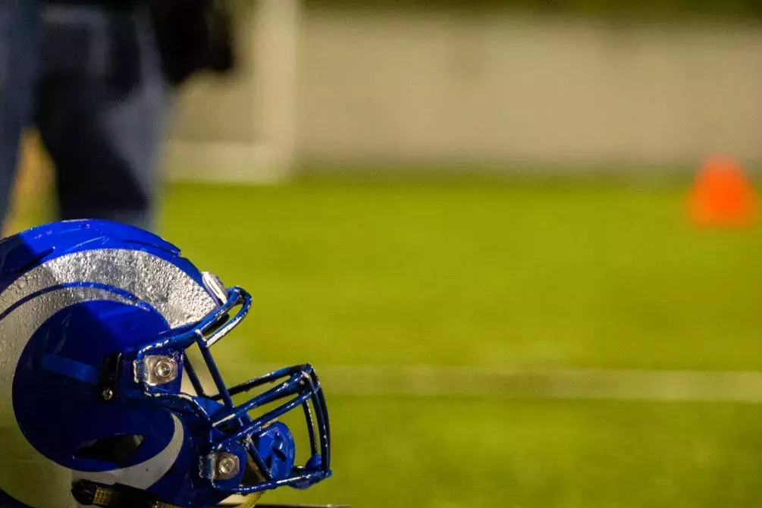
<question>What's the camera depth reading for the blue football helmet at 95,390?
a. 3.37 m b. 0.56 m c. 1.02 m d. 1.85 m</question>
<answer>d</answer>
<question>What's the 3D distance the helmet facemask at 230,412 to the blue football helmet at 95,390?
a. 0.19 m b. 0.11 m c. 0.06 m d. 0.33 m</question>
<answer>b</answer>
<question>Tell me the distance from the viewpoint to the helmet facemask at 230,412.
a. 3.42 m b. 6.28 m c. 1.87 m d. 1.02 m</question>
<answer>c</answer>
